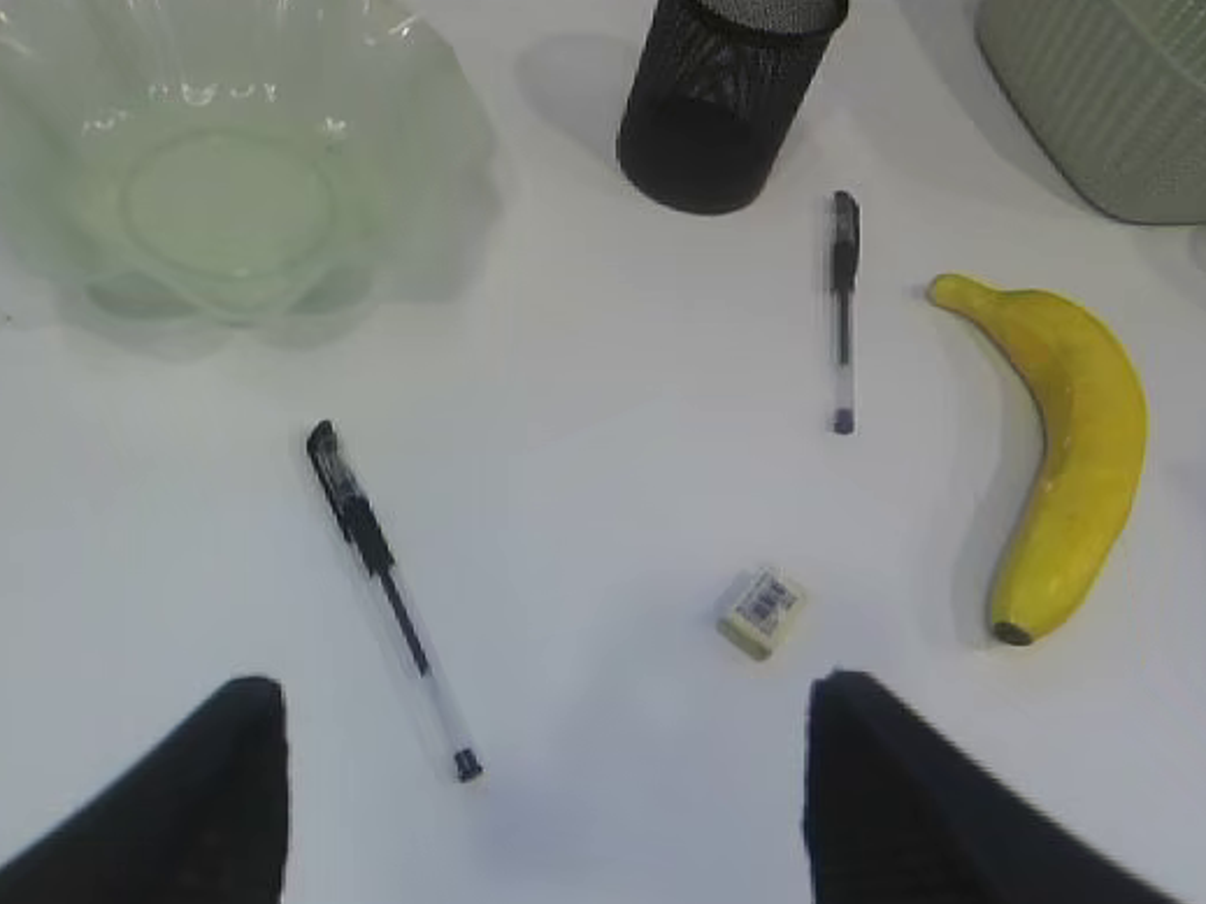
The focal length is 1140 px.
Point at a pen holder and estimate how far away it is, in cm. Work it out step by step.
Position in the image: (742, 52)
Edges: (645, 48), (804, 93)
Size in the image = √((804 - 645)² + (93 - 48)²) = 165 px
Actual size ≈ 7.5 cm
Distance from the camera = focal length × actual size / size in the image = 1140 × 7.5 / 165 = 51.8 cm
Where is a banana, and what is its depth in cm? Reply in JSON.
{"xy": [1072, 363], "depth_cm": 50.7}
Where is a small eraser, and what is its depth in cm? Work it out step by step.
Position in the image: (767, 598)
Edges: (733, 593), (786, 627)
Size in the image = √((786 - 733)² + (627 - 593)²) = 63 px
Actual size ≈ 2.3 cm
Distance from the camera = focal length × actual size / size in the image = 1140 × 2.3 / 63 = 41.6 cm
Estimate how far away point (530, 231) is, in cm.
54.0
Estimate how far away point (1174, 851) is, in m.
0.423
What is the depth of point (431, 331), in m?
0.496
